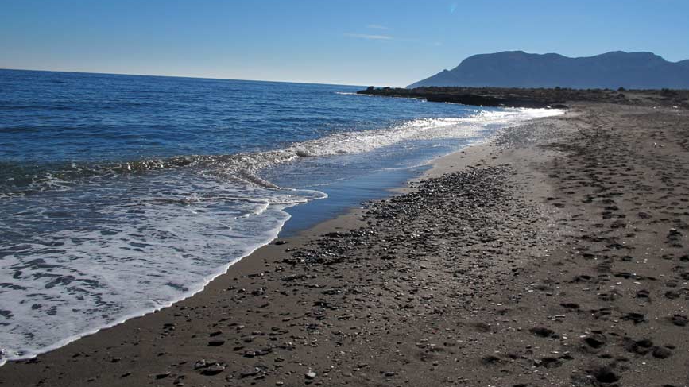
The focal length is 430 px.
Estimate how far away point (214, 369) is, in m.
3.717
